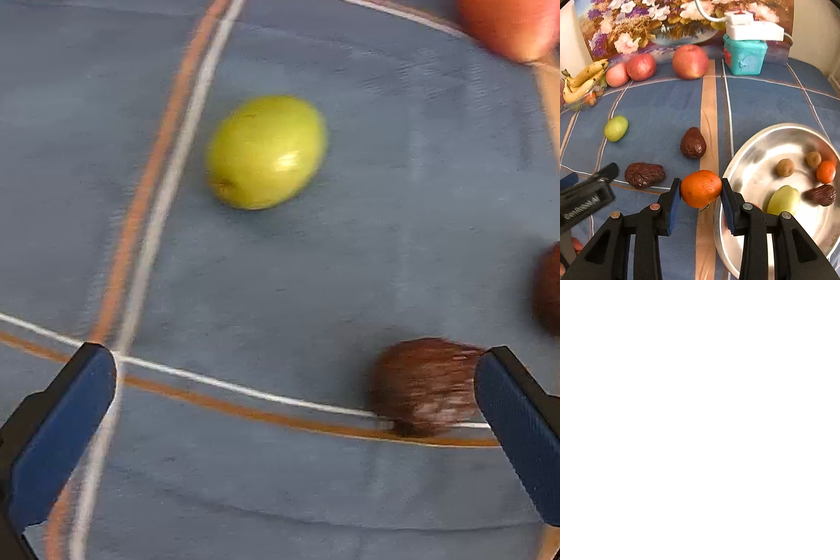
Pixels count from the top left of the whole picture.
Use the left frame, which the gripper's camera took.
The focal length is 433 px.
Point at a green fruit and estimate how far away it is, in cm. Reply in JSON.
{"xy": [267, 152], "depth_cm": 15.2}
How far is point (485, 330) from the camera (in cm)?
16.5
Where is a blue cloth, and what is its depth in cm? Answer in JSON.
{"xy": [3, 147], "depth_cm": 17.0}
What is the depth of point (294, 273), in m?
0.166
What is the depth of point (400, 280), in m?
0.170
